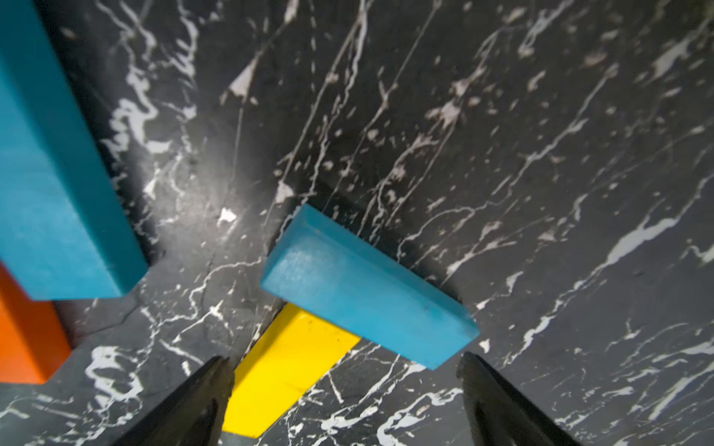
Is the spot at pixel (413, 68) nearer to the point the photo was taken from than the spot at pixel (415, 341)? Yes
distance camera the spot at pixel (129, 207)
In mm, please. Roughly 85 millimeters
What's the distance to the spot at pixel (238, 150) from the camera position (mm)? Roughly 79 millimeters
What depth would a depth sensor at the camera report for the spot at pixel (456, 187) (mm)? Roughly 90 millimeters
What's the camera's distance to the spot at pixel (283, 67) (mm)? Roughly 69 millimeters
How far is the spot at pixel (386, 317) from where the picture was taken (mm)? Roughly 98 millimeters
